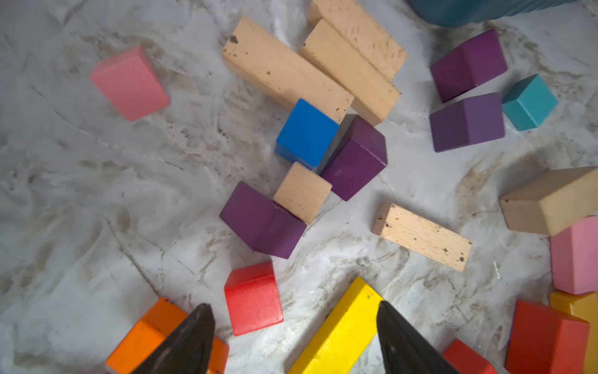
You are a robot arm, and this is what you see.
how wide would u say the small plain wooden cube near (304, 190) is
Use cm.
I'd put it at 2.9 cm.
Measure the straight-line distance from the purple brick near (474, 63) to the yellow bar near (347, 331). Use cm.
About 18.9 cm apart.
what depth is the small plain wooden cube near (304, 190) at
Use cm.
About 13.3 cm.
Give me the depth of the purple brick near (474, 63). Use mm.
Somewhere near 140 mm.
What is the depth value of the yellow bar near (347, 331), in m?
0.143 m, roughly.
